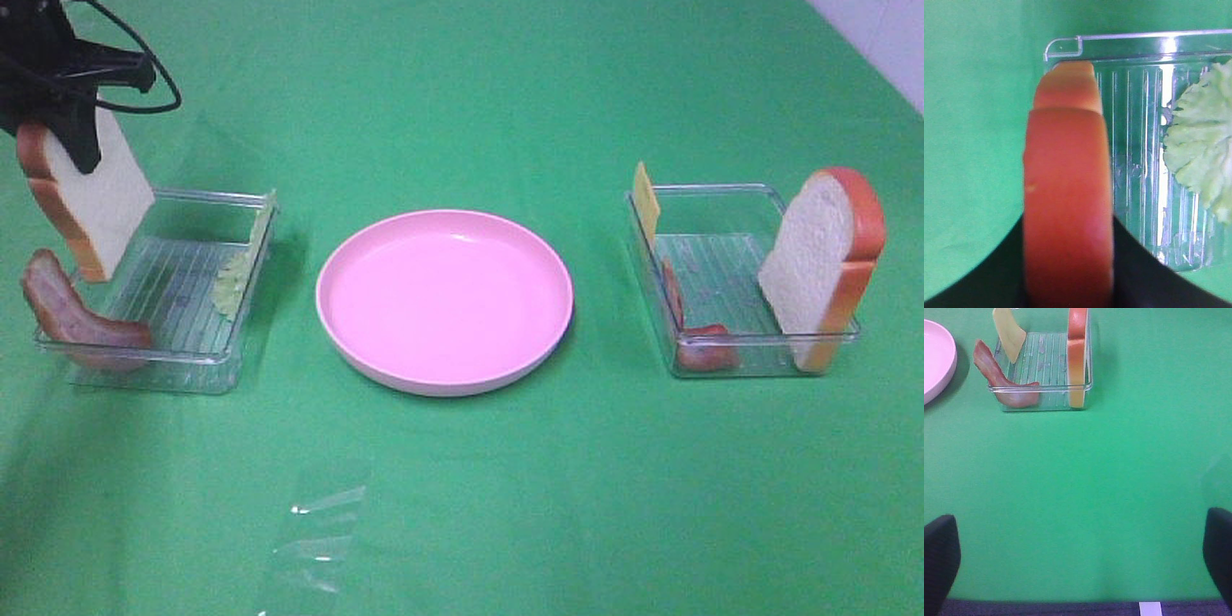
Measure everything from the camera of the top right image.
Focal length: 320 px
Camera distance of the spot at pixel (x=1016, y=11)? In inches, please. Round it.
Close to 8 inches.
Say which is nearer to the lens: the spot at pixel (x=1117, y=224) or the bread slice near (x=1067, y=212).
Looks like the bread slice near (x=1067, y=212).
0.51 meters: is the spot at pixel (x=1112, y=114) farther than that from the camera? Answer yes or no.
no
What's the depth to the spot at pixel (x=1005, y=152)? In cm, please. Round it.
Close to 24 centimeters.
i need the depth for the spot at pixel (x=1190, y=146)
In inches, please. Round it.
The depth is 10 inches.
